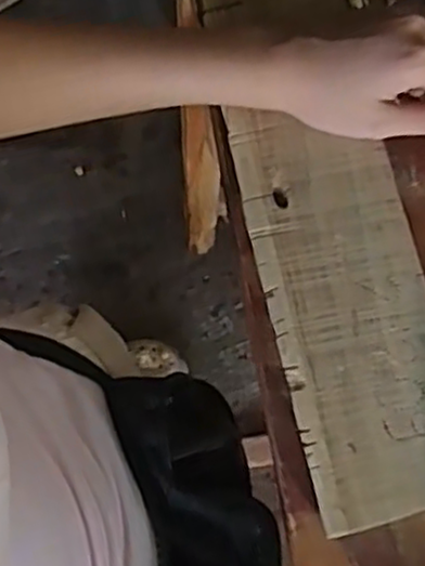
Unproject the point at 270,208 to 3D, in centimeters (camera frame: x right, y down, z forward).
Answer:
(3.2, -4.1, 41.5)

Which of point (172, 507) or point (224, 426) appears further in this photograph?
point (224, 426)

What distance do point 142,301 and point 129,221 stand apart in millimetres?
153

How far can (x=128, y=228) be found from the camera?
4.586 ft

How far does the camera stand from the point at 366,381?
0.39m

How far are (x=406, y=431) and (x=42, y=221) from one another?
1.13 metres

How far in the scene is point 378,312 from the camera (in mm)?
399

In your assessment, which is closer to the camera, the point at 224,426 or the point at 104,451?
the point at 104,451

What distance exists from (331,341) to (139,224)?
1026 millimetres

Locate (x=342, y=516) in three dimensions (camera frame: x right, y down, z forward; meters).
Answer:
(0.063, 0.113, 0.373)

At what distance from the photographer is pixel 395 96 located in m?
0.40

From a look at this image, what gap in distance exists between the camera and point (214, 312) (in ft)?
4.38

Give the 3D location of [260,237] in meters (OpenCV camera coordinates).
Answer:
(0.026, -0.025, 0.411)

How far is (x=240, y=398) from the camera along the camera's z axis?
129.4 centimetres

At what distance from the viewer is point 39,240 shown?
1.42 m

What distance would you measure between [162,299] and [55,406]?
97.3 cm

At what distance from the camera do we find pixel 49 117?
39.0 cm

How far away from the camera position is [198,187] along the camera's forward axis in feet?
3.45

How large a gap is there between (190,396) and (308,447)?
91 mm

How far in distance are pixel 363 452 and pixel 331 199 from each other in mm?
135
